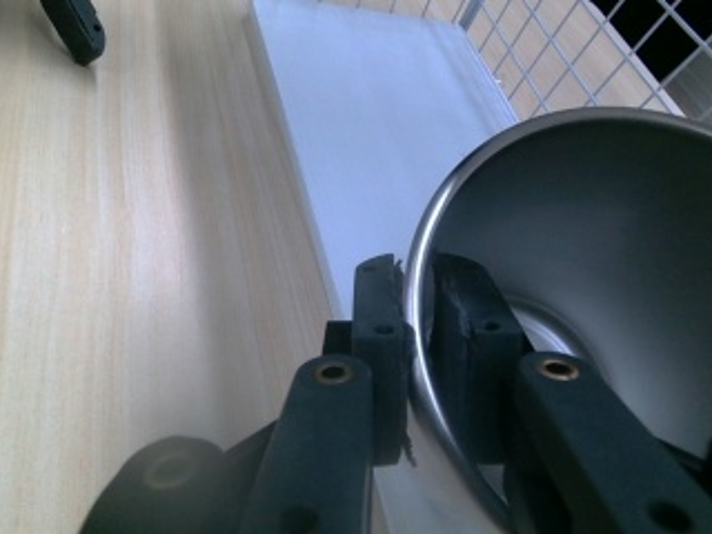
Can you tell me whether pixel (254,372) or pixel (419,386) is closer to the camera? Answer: pixel (419,386)
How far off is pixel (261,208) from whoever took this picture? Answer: roughly 22.3 centimetres
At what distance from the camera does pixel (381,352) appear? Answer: roughly 7.8 centimetres
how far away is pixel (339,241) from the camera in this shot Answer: roughly 20.9 centimetres
